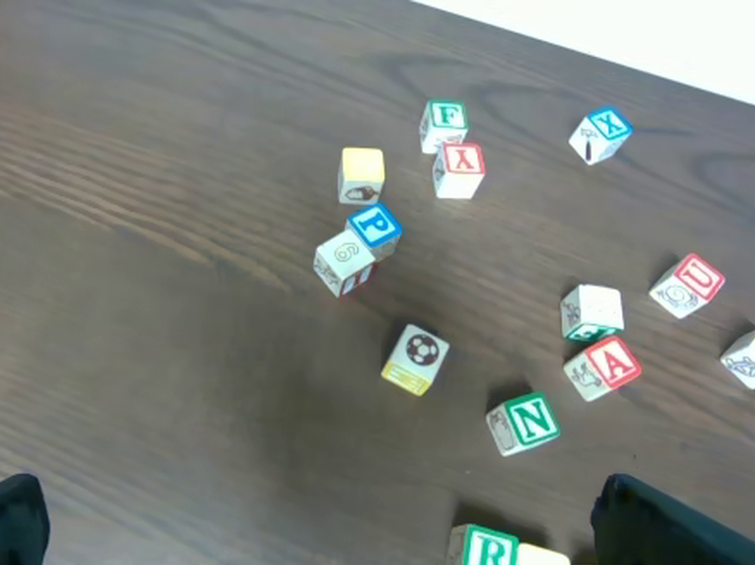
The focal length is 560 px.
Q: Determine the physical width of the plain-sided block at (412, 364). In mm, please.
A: 29 millimetres
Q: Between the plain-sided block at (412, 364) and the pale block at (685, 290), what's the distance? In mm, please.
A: 217 millimetres
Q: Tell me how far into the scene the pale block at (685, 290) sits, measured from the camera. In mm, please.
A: 401 millimetres
